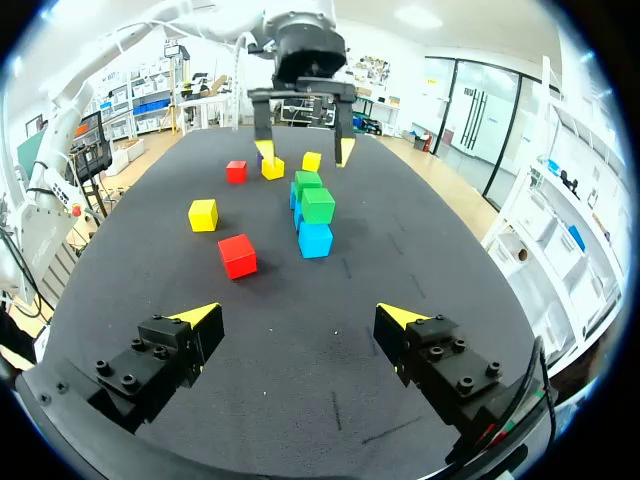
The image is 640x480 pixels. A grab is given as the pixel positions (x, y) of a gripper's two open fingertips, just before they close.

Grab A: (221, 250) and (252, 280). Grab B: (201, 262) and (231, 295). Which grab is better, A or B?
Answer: A

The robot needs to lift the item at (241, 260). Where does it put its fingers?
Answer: [[215, 270], [261, 254]]

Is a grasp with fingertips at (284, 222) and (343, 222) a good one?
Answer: Yes

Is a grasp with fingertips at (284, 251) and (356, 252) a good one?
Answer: No

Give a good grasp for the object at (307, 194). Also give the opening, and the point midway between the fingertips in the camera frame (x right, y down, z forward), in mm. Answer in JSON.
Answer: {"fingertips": [[291, 224], [338, 222]], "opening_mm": 56, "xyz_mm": [11, -10, 240]}

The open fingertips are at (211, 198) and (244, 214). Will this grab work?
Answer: No

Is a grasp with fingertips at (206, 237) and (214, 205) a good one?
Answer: Yes

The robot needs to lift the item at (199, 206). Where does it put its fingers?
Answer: [[186, 221], [224, 219]]

